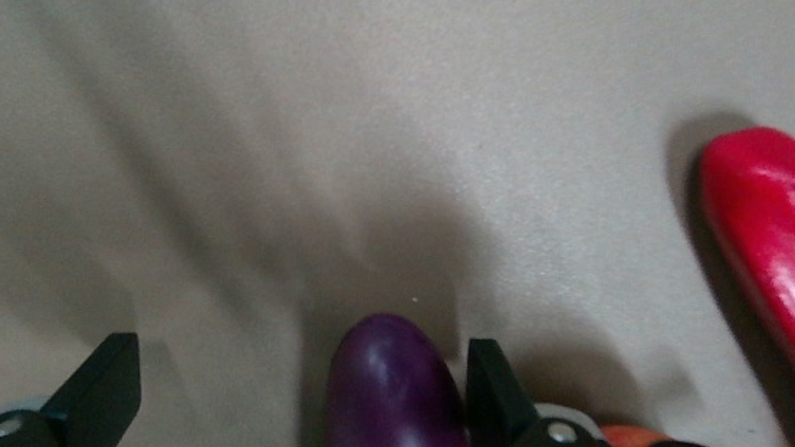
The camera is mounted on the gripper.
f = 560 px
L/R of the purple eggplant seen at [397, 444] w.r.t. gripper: right
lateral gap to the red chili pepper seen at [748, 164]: 4.2 in to the right
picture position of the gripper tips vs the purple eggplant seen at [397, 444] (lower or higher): higher
